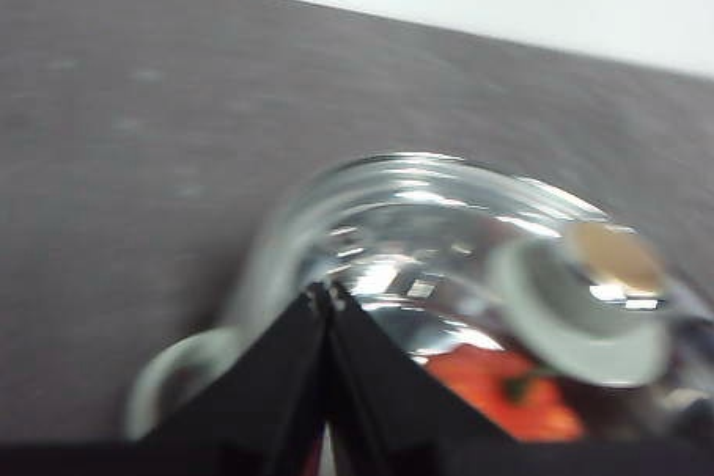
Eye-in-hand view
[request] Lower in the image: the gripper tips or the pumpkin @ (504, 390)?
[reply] The pumpkin @ (504, 390)
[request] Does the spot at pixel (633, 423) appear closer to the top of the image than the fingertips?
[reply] No
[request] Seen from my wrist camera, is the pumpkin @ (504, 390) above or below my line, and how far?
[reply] Down by 0.131 metres
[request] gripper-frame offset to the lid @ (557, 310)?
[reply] Right by 0.082 metres, down by 0.066 metres, forward by 0.104 metres
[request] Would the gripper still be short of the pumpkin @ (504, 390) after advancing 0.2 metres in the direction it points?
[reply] No
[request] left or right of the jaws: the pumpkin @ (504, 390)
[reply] Right
